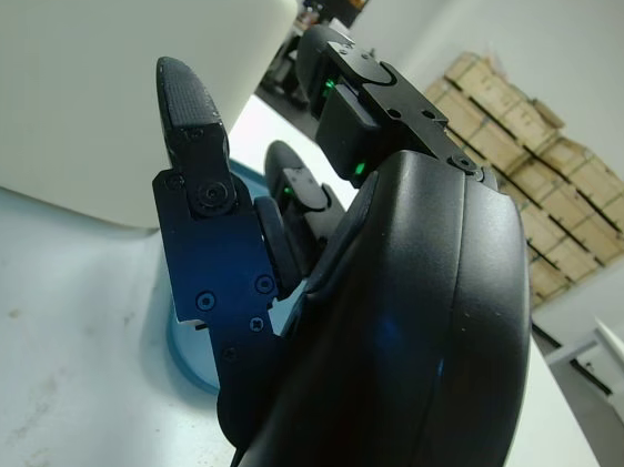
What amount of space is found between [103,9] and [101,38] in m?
0.012

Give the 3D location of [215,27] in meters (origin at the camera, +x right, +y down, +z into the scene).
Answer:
(-0.044, -0.095, 0.151)

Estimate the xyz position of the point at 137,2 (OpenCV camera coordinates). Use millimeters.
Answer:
(-75, -99, 138)

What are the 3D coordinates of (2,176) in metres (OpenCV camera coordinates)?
(-0.167, -0.031, 0.169)

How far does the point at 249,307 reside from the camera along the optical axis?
0.072 meters

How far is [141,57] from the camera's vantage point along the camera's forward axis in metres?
0.151

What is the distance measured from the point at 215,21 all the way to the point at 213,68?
0.020 m

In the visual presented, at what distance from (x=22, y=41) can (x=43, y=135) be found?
4.5 cm

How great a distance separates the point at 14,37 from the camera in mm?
133

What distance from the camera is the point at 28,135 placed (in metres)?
0.160

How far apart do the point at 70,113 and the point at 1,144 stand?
0.131ft

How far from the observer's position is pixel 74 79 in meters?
0.150

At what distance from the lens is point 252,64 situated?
0.550 ft

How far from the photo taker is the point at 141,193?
0.649 feet

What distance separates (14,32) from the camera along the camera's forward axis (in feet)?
0.434

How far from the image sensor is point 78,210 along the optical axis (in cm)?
19.3
